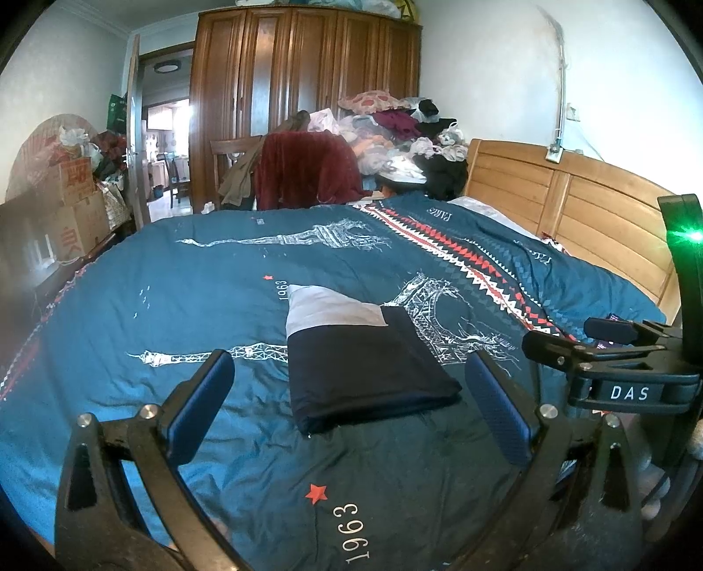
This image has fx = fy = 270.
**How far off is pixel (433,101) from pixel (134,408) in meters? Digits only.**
2.369

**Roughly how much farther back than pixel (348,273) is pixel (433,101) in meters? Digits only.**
0.948

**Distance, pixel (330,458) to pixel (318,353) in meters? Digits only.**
0.184

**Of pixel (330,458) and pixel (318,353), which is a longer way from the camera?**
pixel (318,353)

